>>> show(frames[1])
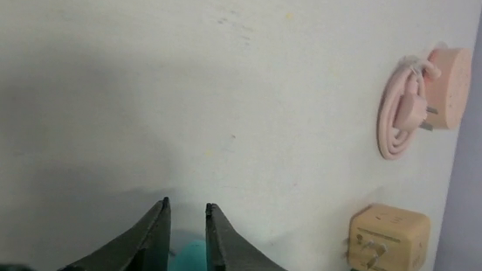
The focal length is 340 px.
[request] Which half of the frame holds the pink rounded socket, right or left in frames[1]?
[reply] Right
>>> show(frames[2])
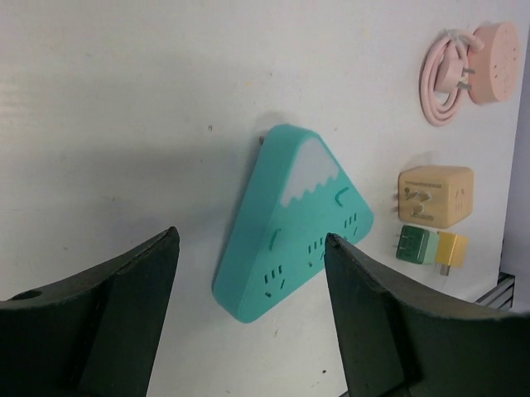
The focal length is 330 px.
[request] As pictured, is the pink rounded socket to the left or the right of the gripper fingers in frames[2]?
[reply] Right
